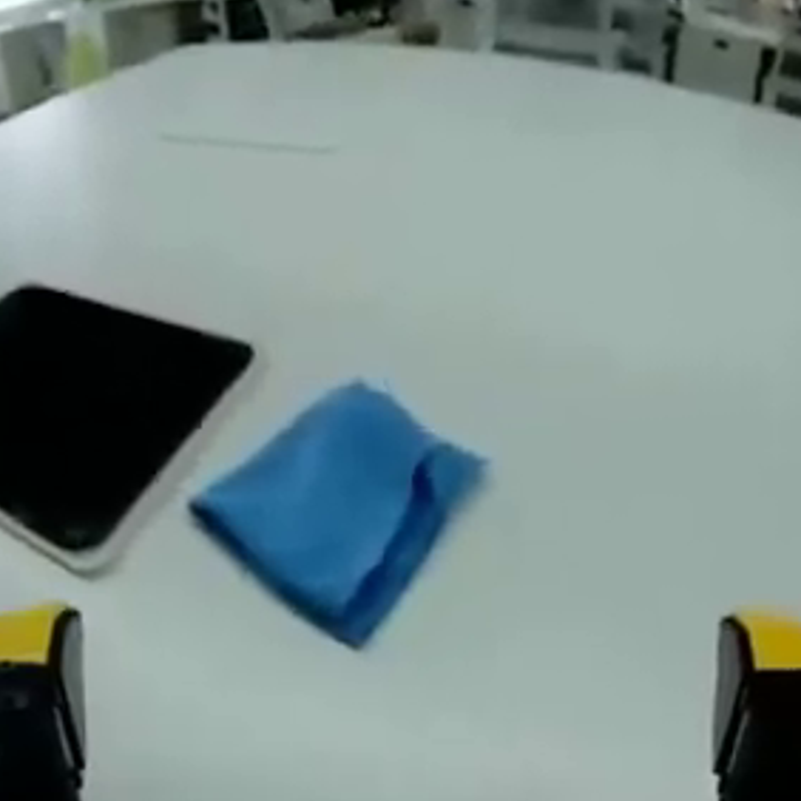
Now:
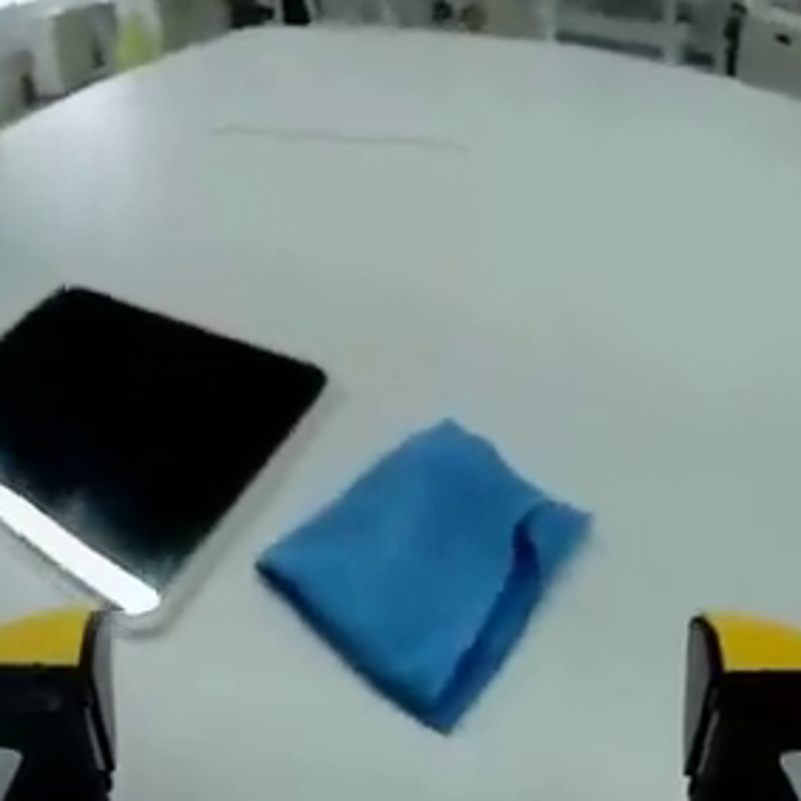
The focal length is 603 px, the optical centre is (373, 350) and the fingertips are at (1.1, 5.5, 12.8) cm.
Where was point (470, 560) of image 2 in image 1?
[374, 496]
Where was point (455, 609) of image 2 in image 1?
[361, 536]
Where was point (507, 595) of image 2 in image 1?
[407, 524]
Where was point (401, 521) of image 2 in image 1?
[316, 466]
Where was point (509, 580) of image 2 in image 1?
[409, 511]
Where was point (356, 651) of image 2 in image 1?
[274, 574]
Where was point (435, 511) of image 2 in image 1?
[345, 457]
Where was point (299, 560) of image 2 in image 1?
[226, 501]
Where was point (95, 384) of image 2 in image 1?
[49, 366]
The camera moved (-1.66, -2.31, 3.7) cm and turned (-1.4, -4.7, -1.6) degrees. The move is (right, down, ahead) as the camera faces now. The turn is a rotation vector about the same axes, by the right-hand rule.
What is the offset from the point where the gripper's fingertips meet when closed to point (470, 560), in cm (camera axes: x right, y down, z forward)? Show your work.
Same point in image 1: (374, 496)
Lens distortion: too large to triangulate
Depth by eye ≈ 21.1 cm
Right of the camera ≈ 3.6 cm
Down from the camera ≈ 7.8 cm
From the fingertips = (right, down, depth) − fingertips = (3.6, 7.8, 21.1) − (1.1, 5.5, 12.8) = (2.5, 2.3, 8.3) cm
Between the fingers? no
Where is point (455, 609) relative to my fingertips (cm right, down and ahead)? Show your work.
Same point in image 1: (361, 536)
Lens distortion: too large to triangulate
Depth by eye ≈ 19.6 cm
Right of the camera ≈ 2.9 cm
Down from the camera ≈ 9.1 cm
From the fingertips = (right, down, depth) − fingertips = (2.9, 9.1, 19.6) − (1.1, 5.5, 12.8) = (1.8, 3.6, 6.8) cm
Between the fingers? no
